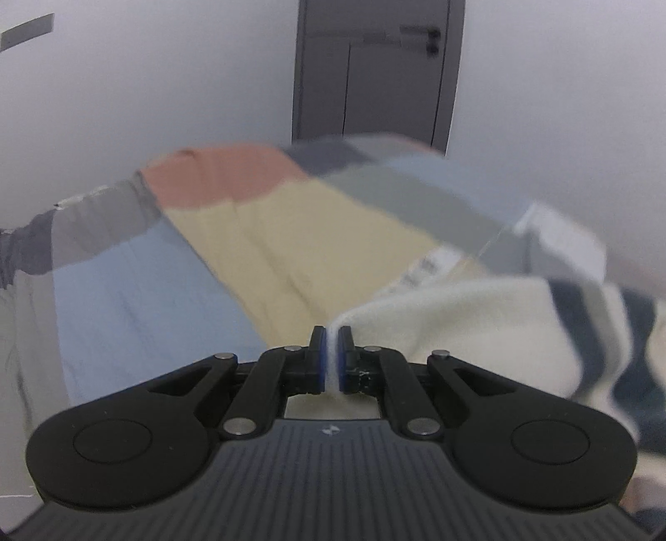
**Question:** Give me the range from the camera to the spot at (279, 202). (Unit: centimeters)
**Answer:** 42.8 cm.

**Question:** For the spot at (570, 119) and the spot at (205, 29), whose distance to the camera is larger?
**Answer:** The spot at (205, 29).

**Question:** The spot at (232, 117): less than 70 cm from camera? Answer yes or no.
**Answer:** No.

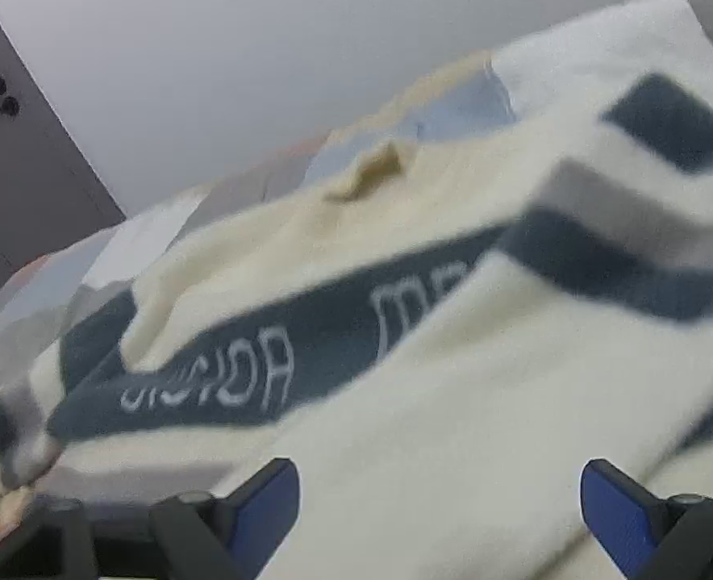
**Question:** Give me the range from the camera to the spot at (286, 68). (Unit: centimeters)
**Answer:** 114.3 cm.

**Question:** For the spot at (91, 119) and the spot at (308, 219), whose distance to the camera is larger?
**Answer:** The spot at (91, 119).

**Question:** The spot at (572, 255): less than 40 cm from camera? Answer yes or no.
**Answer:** Yes.

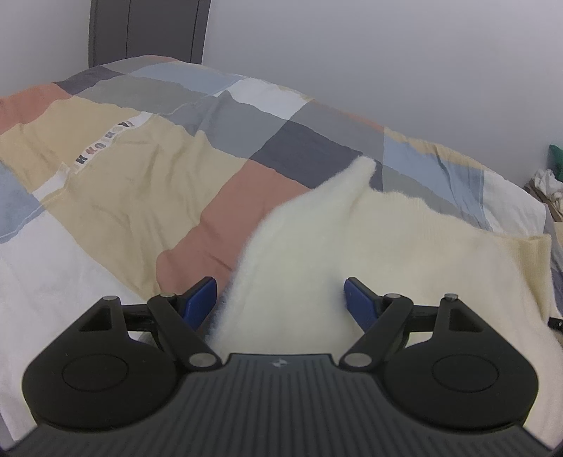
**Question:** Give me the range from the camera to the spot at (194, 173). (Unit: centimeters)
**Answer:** 29.1 cm.

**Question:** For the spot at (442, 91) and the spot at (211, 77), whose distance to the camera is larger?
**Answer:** The spot at (442, 91).

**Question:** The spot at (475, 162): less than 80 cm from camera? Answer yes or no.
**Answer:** Yes.

